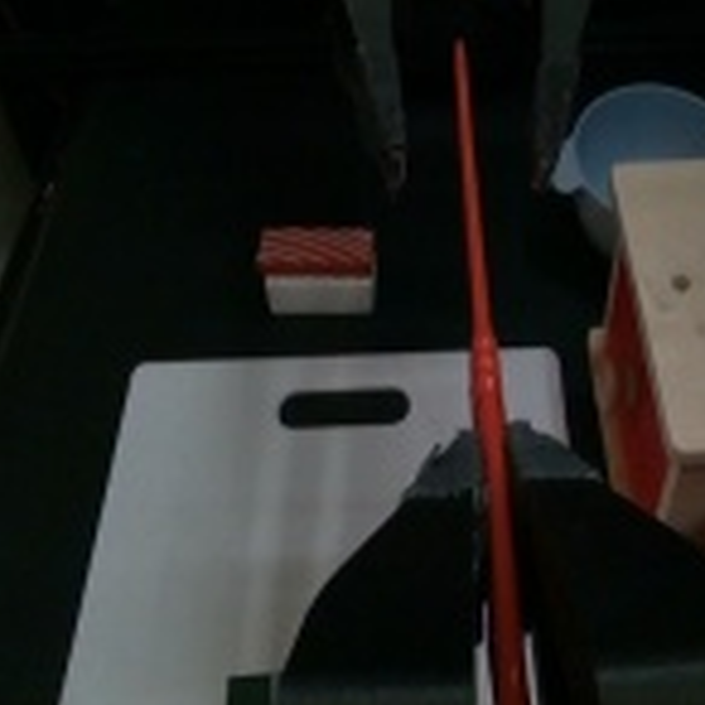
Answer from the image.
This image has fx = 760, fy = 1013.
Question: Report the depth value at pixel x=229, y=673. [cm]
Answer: Pixel x=229, y=673 sits about 38.8 centimeters away.

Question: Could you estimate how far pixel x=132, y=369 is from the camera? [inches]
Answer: It's about 19.7 inches away.

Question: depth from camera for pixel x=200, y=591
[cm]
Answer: Looks like 41.4 centimeters.

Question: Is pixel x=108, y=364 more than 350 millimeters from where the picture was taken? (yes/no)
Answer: yes

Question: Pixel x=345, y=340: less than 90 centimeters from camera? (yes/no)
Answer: yes

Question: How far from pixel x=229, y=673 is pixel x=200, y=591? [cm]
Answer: Straight line: 4.1 centimeters.

